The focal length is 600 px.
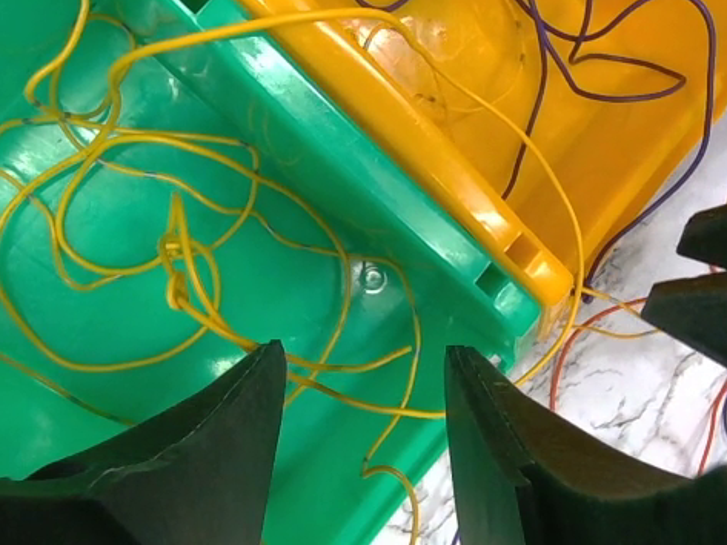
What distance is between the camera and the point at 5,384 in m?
0.186

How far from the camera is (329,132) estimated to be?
12.7cm

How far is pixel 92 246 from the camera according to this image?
0.616 ft

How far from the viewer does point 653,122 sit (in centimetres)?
19.9

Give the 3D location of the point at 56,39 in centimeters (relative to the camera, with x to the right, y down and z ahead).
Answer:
(-7.9, -6.0, 15.8)

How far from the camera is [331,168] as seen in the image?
5.24 inches

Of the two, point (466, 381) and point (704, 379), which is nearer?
point (466, 381)

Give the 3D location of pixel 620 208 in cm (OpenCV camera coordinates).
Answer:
(8.3, -2.1, 19.0)

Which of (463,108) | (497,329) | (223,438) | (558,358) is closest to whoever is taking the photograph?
(223,438)

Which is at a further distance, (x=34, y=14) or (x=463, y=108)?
(x=463, y=108)

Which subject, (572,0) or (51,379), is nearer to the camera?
(51,379)

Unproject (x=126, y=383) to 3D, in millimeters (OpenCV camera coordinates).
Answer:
(-76, 36, 197)

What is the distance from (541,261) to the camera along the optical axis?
0.144 m

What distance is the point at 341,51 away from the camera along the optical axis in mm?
122

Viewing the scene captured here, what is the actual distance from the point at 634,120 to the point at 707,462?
187 mm

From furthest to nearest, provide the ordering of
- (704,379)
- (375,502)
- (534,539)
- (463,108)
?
(704,379)
(463,108)
(375,502)
(534,539)

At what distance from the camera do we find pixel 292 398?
21.5cm

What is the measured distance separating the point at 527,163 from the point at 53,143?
0.516 ft

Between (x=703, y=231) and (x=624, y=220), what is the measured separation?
0.027 metres

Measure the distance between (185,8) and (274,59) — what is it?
0.018m

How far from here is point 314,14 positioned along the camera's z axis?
11.9 cm

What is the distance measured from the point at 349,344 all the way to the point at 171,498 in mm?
146

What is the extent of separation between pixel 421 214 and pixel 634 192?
9.4cm
